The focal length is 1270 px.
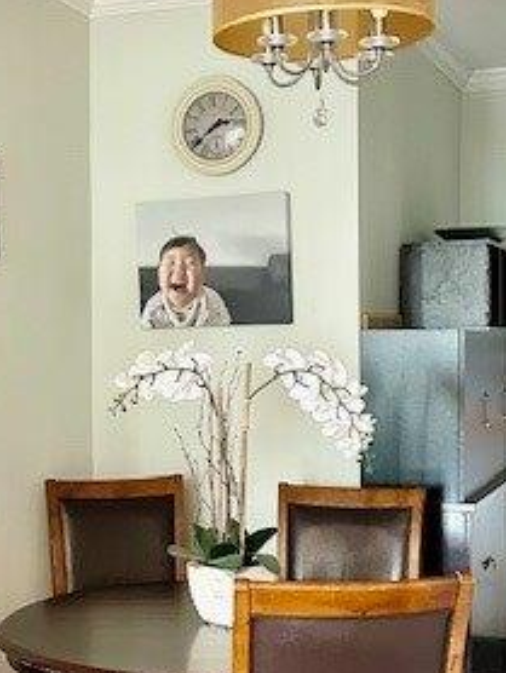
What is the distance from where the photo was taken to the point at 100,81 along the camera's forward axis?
4.07m

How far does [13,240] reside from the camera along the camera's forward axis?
3.62 meters

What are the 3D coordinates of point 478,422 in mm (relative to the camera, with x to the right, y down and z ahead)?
(691, 265, 3926)

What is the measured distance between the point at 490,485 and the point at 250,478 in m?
0.80

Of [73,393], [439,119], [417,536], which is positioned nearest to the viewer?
[417,536]

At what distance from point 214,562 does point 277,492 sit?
980 mm

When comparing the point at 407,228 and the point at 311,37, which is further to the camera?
the point at 407,228

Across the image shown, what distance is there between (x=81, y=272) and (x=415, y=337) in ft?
3.51

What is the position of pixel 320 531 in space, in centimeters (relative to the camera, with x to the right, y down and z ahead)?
(18, 53, 346)

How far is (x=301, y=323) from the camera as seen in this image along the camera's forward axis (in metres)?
3.86

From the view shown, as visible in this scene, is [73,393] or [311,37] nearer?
[311,37]

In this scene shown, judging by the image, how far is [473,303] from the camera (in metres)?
4.22

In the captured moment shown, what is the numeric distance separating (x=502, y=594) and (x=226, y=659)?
182 cm

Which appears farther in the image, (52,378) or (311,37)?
(52,378)

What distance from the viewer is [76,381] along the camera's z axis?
13.0 feet

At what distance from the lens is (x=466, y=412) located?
12.3 feet

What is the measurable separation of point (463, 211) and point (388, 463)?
6.16ft

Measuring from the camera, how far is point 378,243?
4042 mm

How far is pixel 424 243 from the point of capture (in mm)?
4297

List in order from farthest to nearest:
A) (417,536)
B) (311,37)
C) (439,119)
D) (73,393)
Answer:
(439,119)
(73,393)
(417,536)
(311,37)

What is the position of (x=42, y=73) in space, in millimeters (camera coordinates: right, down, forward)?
(-629, -783, 3786)

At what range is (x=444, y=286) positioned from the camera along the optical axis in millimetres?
4224

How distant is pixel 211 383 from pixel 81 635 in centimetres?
126
